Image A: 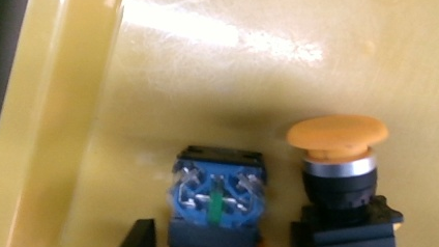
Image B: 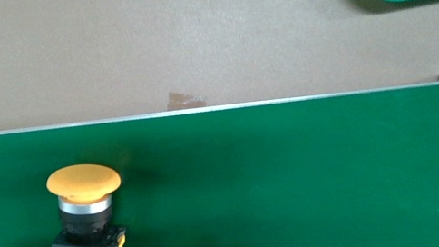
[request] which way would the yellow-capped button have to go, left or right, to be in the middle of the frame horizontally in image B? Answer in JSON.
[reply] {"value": "right"}
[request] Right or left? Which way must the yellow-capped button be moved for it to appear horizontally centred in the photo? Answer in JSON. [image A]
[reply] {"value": "left"}
